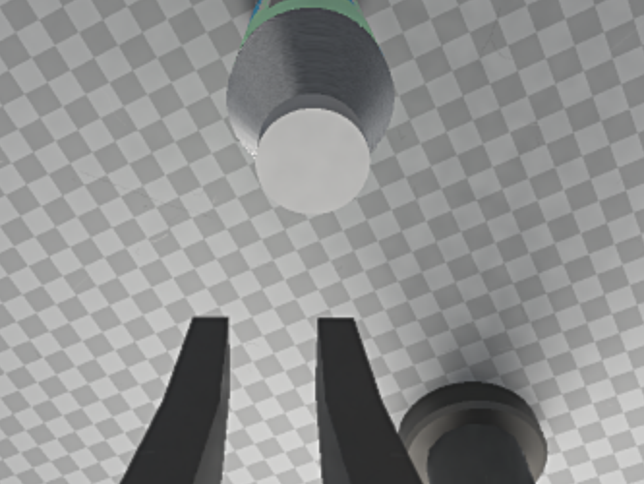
How far does the spot at column 492, row 225 sit to either side of the jaws? No need to be exact. Say it as you would aloud.
Answer: right five inches
offset fingertips→the bottle at column 310, row 62, gripper frame, all three axes
No need to be exact. Say it as you would aloud.
Answer: right zero inches, up one inch, forward four inches
Along the direction of approach, how far does the spot at column 492, row 225 lie ahead of the tips? No need to be exact. Say it as you would aloud.
Answer: ten inches
